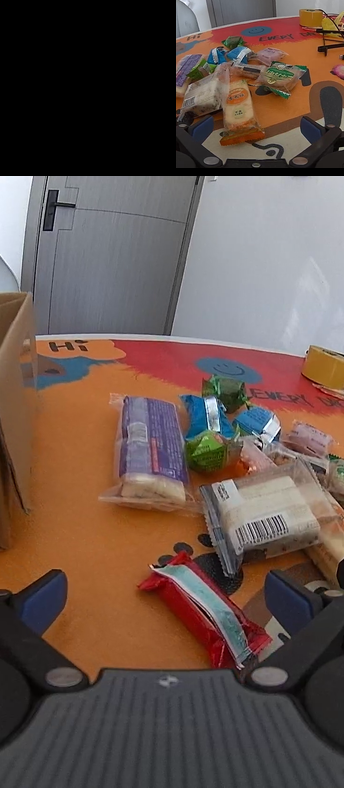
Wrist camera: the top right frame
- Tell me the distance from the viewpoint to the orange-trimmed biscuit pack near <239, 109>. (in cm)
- The orange-trimmed biscuit pack near <239, 109> sits about 17 cm away.
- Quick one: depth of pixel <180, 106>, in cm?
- 22 cm from the camera.
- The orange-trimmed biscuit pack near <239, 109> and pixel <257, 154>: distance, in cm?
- ~5 cm
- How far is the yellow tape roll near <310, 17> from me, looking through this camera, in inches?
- Around 16 in.
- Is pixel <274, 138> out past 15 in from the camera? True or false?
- false
